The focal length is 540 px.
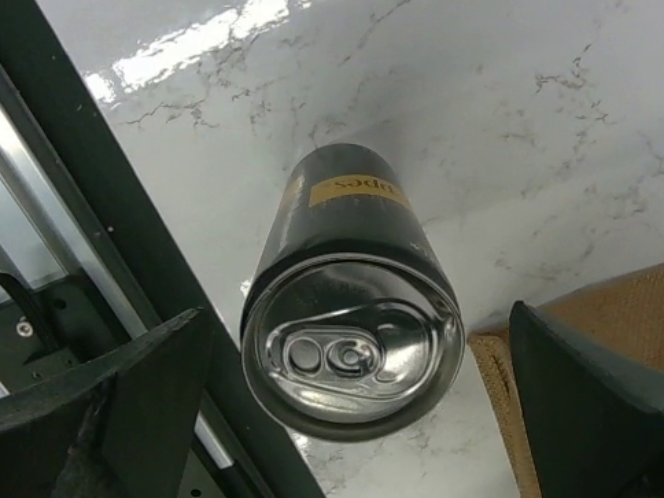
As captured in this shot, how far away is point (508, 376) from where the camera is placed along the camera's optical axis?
0.29m

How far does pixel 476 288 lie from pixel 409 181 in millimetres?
72

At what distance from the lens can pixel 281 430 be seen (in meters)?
0.33

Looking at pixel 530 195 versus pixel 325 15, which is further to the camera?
pixel 530 195

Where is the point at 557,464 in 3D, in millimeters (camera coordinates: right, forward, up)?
(47, 109, -45)

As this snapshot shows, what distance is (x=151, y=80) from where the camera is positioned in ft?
0.81

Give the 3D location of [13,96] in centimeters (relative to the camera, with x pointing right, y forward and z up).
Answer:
(-14.6, 25.4, 7.0)

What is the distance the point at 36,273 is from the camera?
0.915 feet

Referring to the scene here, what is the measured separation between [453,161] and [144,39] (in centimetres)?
15.2

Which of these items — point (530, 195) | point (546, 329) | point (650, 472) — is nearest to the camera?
point (650, 472)

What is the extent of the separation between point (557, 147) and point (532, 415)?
175mm

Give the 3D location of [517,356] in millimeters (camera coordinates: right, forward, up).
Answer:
(49, 138, -28)

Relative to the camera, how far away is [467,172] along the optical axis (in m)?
0.26

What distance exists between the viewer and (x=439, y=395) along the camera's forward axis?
0.14 meters

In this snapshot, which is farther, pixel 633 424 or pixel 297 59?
pixel 297 59

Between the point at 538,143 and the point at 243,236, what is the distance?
0.15 meters

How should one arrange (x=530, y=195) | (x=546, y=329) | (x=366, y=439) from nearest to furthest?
(x=546, y=329) < (x=366, y=439) < (x=530, y=195)

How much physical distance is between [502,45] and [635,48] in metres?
0.06

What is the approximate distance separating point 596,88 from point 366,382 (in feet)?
0.65

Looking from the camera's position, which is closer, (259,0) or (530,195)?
(259,0)

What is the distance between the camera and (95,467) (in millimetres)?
88

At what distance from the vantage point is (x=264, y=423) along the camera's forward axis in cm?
32.3

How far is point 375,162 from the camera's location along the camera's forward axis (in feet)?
0.71
